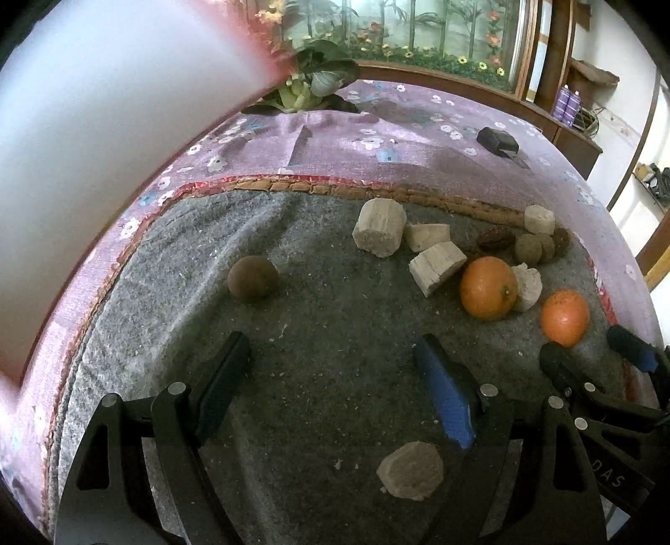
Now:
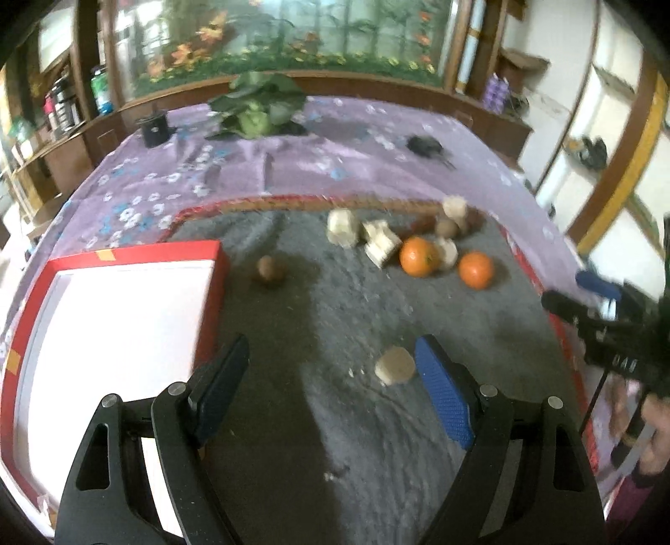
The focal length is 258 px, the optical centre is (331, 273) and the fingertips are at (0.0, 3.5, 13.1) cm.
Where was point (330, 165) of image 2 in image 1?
[380, 146]
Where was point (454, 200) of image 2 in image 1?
[539, 209]
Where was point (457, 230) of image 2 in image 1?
[542, 253]
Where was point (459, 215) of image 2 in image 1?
[544, 231]
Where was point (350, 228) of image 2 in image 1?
[391, 228]
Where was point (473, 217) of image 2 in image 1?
[559, 236]
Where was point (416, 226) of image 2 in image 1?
[487, 240]
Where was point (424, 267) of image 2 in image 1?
[495, 304]
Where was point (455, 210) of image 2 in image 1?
[540, 224]
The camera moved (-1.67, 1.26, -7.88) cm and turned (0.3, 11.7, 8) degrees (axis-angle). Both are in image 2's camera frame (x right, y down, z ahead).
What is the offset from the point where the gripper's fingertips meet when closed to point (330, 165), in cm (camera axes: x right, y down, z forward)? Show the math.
In image 1: (380, 146)
Lens distortion: too large to triangulate
Estimated depth ≈ 31.3 cm
Right of the camera ≈ -0.2 cm
Down from the camera ≈ -14.0 cm
Offset = (right, down, depth) - fingertips = (-0.2, -14.0, 31.3) - (0.0, 3.5, 13.1) = (-0.2, -17.5, 18.2) cm
Would closing now pinch that exact spot? no
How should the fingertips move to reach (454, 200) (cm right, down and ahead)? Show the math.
In image 1: (539, 209)
Lens distortion: too large to triangulate
Estimated depth ≈ 26.1 cm
Right of the camera ≈ 14.0 cm
Down from the camera ≈ -8.3 cm
Offset = (right, down, depth) - fingertips = (14.0, -8.3, 26.1) - (0.0, 3.5, 13.1) = (14.0, -11.8, 13.0) cm
Would closing now pinch that exact spot? no
